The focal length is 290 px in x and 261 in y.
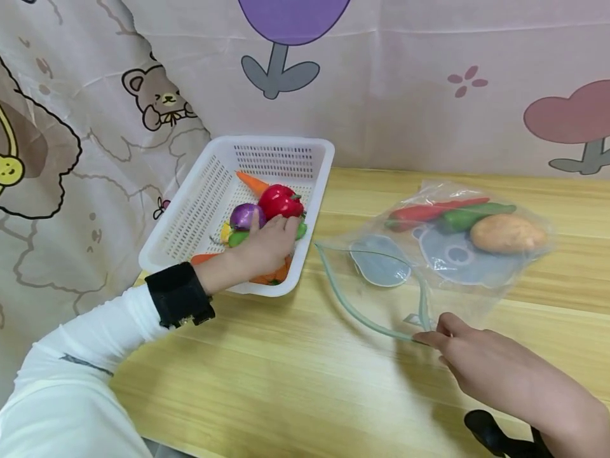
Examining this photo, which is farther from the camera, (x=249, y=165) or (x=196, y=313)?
(x=249, y=165)

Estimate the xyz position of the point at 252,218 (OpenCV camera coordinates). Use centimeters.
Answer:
(-8.1, -1.7, 44.2)

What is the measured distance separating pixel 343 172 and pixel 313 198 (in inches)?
7.81

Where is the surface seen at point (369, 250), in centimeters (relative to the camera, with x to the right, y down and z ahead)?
(10.8, 3.9, 49.9)

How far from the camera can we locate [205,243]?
0.571m

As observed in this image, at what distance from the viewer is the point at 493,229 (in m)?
0.470

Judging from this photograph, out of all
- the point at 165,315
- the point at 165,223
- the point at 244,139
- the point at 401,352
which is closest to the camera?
the point at 165,315

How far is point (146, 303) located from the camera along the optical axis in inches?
11.40

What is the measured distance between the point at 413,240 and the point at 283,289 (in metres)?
0.260

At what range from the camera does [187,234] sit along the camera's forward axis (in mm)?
536

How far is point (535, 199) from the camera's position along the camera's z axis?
0.527m

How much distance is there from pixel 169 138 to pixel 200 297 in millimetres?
437

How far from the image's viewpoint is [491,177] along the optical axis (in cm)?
58.9

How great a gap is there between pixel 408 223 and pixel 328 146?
213 millimetres

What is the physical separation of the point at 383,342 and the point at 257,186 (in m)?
0.393

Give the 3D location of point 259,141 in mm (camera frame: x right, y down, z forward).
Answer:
(-96, -201, 601)

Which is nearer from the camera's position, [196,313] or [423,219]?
[196,313]

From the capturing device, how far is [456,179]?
22.90 inches

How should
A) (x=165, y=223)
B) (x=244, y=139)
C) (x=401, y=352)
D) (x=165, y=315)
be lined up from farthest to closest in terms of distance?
(x=244, y=139) > (x=165, y=223) > (x=401, y=352) > (x=165, y=315)

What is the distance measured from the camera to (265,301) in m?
0.496

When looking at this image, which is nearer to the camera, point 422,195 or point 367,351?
point 367,351

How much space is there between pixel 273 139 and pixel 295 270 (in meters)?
0.324

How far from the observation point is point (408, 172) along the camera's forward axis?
2.053 feet
